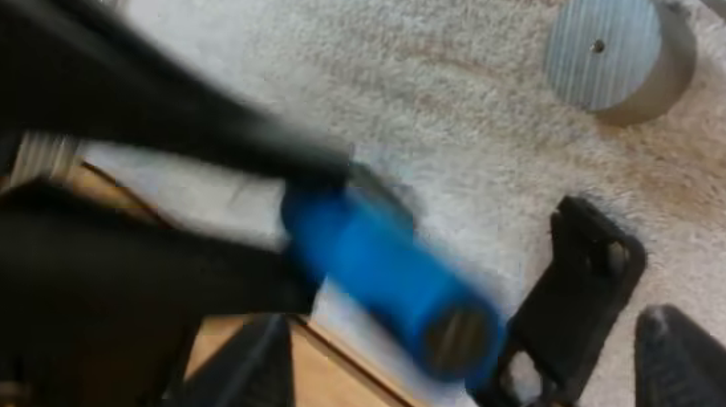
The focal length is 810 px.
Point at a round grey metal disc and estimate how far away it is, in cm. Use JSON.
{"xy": [613, 49], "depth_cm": 29.8}
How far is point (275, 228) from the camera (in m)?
0.464
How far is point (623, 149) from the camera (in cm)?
32.0
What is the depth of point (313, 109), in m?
0.454
